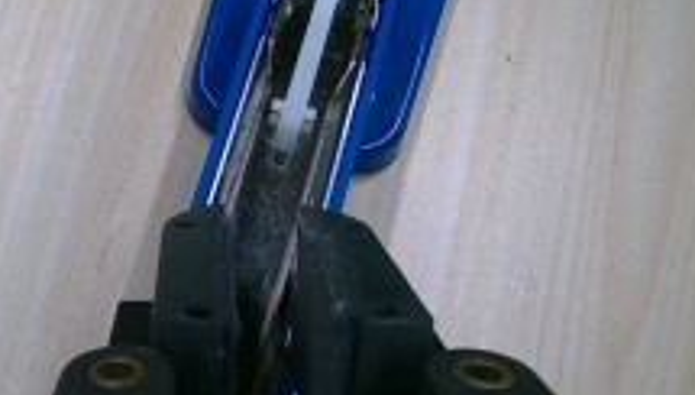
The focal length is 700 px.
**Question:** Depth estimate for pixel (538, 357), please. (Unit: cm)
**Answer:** 15.7cm

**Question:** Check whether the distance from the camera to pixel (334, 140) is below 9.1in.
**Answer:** Yes

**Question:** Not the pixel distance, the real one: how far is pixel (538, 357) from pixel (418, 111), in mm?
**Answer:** 61mm

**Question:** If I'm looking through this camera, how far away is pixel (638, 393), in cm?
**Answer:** 15.9cm

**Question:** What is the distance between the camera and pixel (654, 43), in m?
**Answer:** 0.190m

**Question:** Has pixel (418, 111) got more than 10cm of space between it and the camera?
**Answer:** Yes

